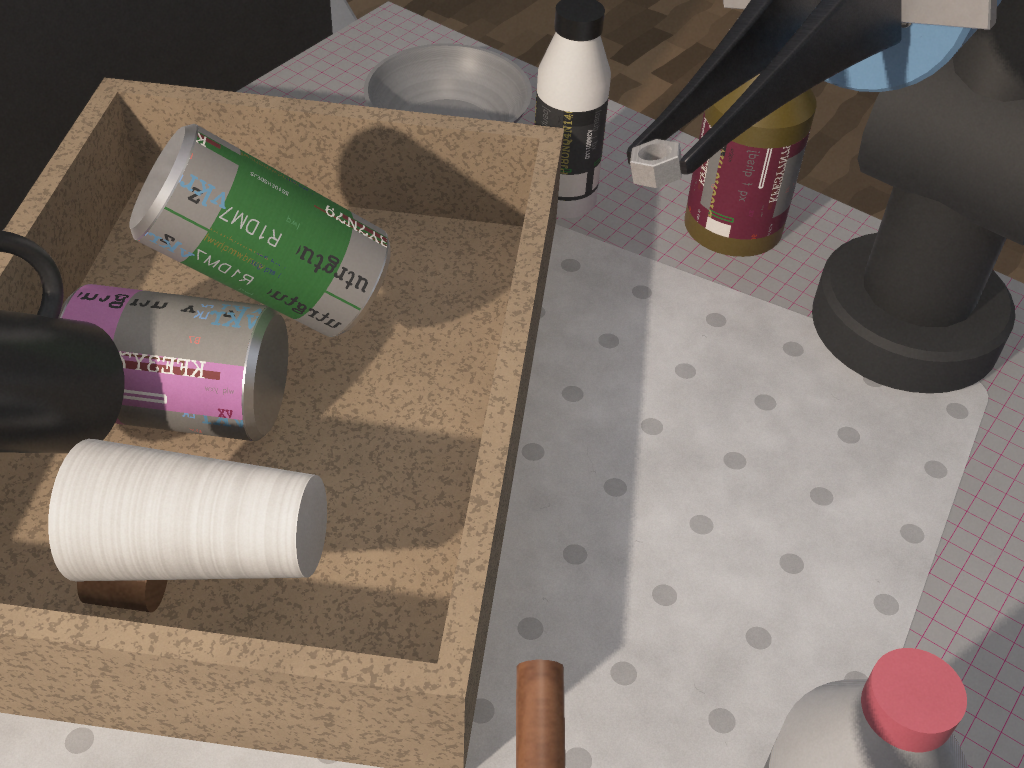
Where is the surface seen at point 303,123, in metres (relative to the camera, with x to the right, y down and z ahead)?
(-0.133, -0.166, 0.761)

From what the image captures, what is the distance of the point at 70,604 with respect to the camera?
588 mm

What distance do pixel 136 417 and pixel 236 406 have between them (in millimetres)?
59

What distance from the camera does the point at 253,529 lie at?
0.513 m

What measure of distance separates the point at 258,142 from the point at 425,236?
0.407 ft

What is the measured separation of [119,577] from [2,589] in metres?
0.098

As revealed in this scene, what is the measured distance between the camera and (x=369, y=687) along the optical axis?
0.487 meters

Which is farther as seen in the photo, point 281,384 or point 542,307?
point 542,307

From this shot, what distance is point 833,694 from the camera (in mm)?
417

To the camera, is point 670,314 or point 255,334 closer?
point 255,334

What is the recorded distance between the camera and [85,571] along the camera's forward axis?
52.9 cm

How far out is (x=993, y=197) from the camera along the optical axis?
609 mm

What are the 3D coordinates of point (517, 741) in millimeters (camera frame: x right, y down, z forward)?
(1, 85, 283)

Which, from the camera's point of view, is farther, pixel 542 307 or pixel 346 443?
pixel 542 307

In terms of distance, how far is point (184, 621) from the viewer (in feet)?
1.915

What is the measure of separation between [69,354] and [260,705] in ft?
0.626

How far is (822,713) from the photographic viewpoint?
16.20 inches
